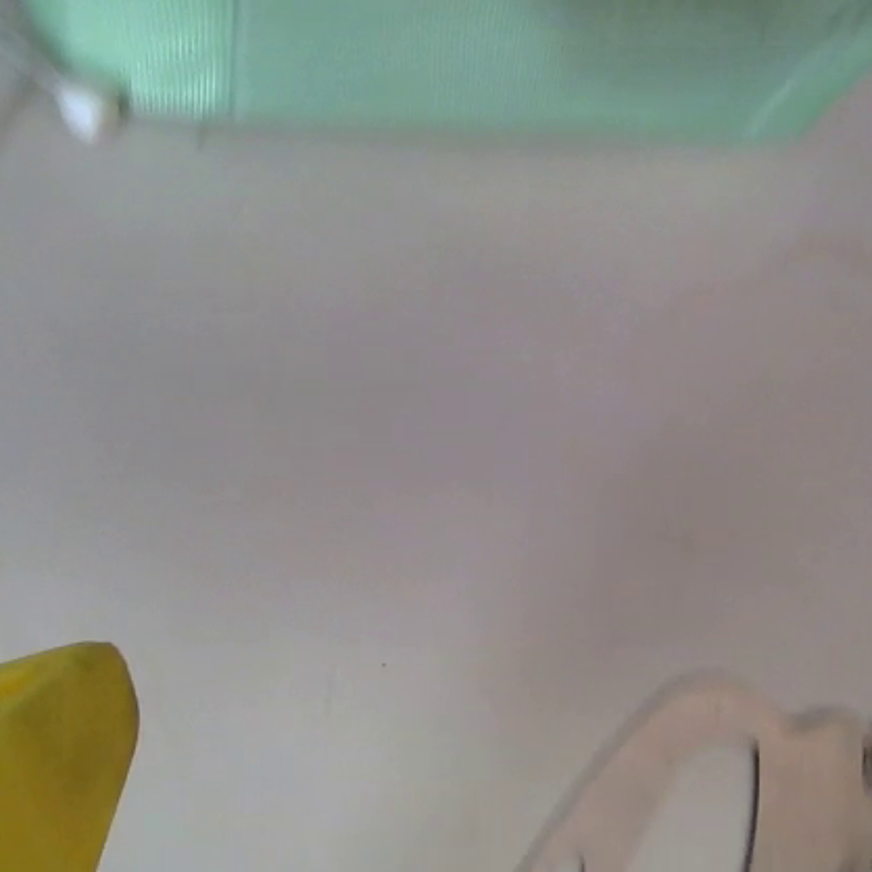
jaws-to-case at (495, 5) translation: left by 0 centimeters, up by 7 centimeters, forward by 13 centimeters
